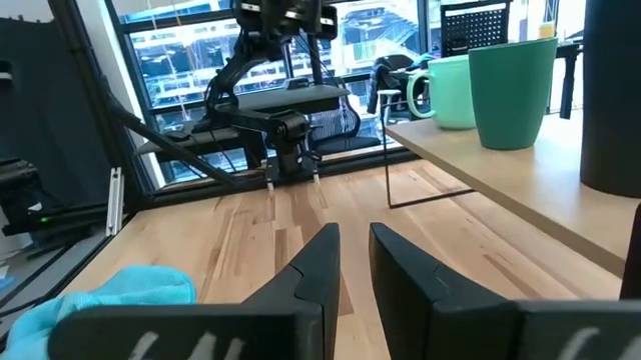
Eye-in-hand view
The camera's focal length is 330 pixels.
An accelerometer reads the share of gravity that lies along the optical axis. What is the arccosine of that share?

70°

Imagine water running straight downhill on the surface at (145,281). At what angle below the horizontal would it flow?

3°

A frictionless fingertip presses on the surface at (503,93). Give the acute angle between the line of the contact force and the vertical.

84°

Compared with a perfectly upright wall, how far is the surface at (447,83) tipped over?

3°

